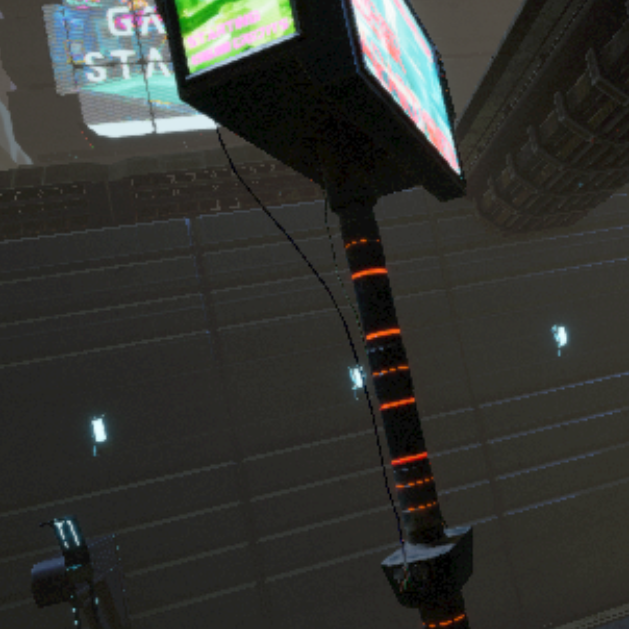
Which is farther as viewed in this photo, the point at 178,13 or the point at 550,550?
the point at 550,550

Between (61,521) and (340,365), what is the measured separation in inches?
312

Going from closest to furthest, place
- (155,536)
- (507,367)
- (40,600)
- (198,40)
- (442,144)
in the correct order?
(198,40) → (442,144) → (40,600) → (155,536) → (507,367)

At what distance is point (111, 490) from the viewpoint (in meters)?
15.9

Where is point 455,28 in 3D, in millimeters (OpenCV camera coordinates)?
(6718, -13246, 30907)

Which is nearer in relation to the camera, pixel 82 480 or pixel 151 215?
pixel 82 480

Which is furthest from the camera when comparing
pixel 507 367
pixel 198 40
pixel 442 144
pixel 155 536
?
pixel 507 367

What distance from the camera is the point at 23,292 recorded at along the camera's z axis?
16.7m

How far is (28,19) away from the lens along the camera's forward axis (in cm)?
2969

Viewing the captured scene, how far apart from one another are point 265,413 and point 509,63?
9605 mm

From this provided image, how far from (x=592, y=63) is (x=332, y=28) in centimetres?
838

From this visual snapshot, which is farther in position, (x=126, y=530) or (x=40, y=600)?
(x=126, y=530)

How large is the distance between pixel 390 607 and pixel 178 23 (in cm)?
1476

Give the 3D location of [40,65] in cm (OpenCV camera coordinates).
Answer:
(-1027, -966, 2942)

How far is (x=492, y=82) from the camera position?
13.0 metres

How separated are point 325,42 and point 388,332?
6.38 ft

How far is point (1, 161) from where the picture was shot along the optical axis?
130 feet

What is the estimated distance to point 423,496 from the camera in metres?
4.54

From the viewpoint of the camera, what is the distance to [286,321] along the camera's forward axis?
55.3ft

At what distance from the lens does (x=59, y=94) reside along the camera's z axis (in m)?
28.7

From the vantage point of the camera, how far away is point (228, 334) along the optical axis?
16.7 metres

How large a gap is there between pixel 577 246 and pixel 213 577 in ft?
41.2

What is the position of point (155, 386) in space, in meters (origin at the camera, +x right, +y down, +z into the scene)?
(-3.53, 1.74, 16.63)
